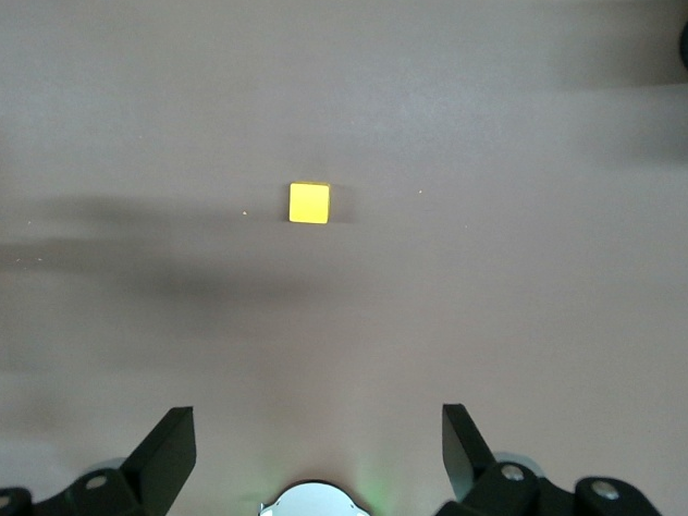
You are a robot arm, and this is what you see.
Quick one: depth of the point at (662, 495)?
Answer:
693 mm.
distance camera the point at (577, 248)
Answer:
594 mm.
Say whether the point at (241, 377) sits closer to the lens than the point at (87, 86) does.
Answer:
No.
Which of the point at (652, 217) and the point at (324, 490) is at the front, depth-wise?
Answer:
The point at (652, 217).
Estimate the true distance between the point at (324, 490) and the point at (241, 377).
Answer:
240 mm.
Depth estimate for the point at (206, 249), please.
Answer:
609 mm.
